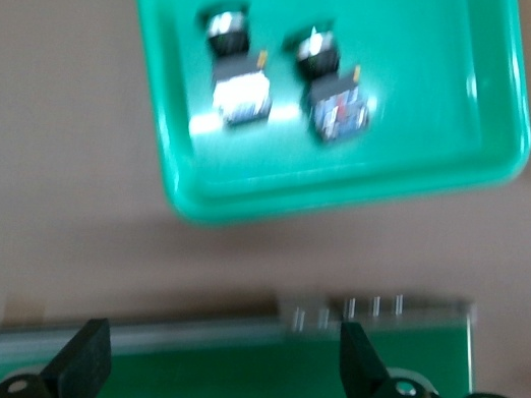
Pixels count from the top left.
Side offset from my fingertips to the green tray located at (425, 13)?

It's 0.137 meters to the right.

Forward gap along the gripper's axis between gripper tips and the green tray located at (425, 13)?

0.142 meters forward.

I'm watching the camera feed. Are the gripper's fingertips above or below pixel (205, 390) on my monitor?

In the image, the gripper's fingertips are above pixel (205, 390).

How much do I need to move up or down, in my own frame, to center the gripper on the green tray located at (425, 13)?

Just 0.173 meters up.

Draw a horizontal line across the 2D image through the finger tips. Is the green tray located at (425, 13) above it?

Yes.

